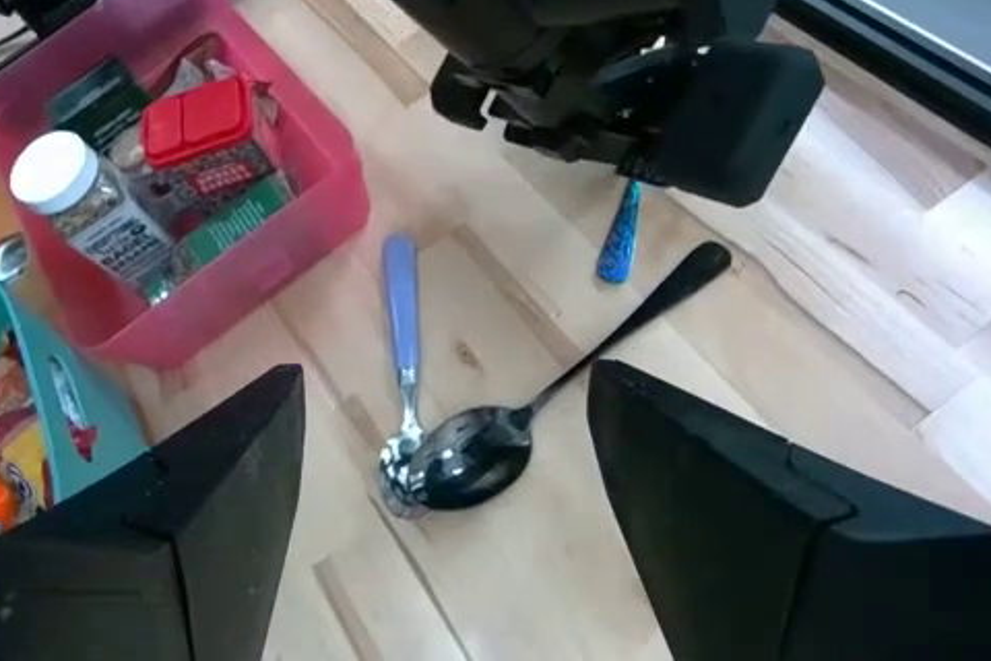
The left-right offset of the dark spoon with respect to the end effector is one inch to the right.
The left-right offset of the white-capped jar @ (67, 186) with respect to the end effector is seven inches to the left.
The z-distance from the camera to the white-capped jar @ (67, 186) is fourteen inches.
The axial distance from the jaws to the dark spoon is seven inches.
According to the wrist camera, the dark spoon sits relative to the claw's center line at five inches down.
